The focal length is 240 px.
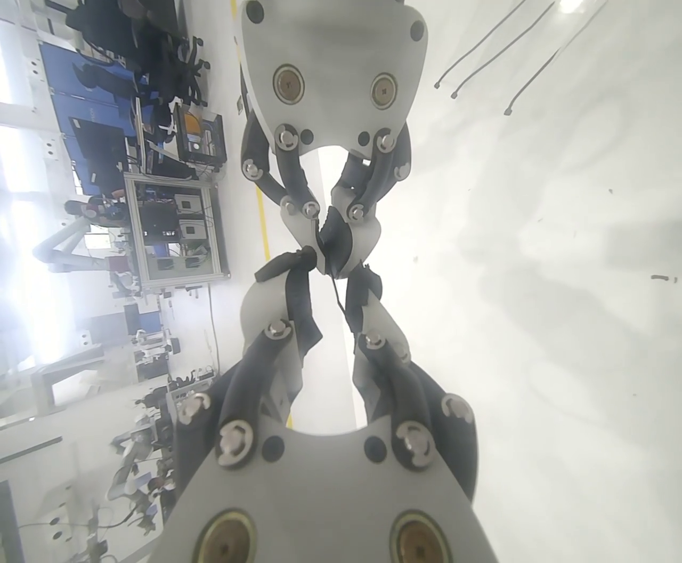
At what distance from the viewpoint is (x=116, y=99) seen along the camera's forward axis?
9.970 ft

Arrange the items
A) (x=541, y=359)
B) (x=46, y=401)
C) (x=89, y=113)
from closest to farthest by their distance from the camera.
(x=541, y=359)
(x=89, y=113)
(x=46, y=401)

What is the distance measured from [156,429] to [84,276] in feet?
8.421

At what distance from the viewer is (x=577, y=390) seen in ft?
0.757

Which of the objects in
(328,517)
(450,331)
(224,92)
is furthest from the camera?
(224,92)

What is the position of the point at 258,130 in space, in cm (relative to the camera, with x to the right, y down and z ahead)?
(-3.0, -6.5, 10.3)

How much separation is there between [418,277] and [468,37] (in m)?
0.283

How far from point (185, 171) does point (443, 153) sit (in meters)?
3.294

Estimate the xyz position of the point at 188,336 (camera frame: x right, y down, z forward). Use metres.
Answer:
(-2.609, 1.070, 4.457)

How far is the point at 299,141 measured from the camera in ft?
0.320

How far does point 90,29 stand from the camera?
7.921 ft

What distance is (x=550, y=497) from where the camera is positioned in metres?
0.256

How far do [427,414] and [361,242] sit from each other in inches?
3.31

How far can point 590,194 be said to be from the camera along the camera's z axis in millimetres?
209

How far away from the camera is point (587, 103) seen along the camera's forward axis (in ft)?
0.671

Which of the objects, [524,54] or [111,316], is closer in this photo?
[524,54]

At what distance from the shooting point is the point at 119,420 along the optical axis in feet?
11.868

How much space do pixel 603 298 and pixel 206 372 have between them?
196.01 inches

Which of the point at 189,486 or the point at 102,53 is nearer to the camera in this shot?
the point at 189,486

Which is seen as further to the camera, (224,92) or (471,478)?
(224,92)

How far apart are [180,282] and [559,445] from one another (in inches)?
125.55

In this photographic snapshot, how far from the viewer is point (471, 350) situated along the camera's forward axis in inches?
11.98

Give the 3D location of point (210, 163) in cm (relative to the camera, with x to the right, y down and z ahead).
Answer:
(-129.1, -127.9, 261.8)
